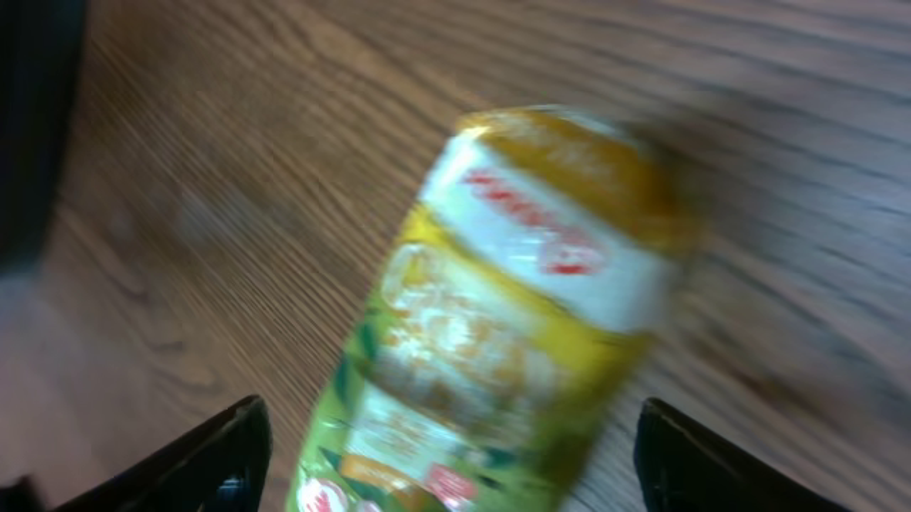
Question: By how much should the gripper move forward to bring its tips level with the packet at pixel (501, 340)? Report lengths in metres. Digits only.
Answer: 0.007

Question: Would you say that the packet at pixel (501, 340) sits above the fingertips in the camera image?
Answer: yes

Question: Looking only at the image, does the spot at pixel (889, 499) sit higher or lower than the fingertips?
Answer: lower

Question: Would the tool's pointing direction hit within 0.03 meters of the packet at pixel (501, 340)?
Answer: yes

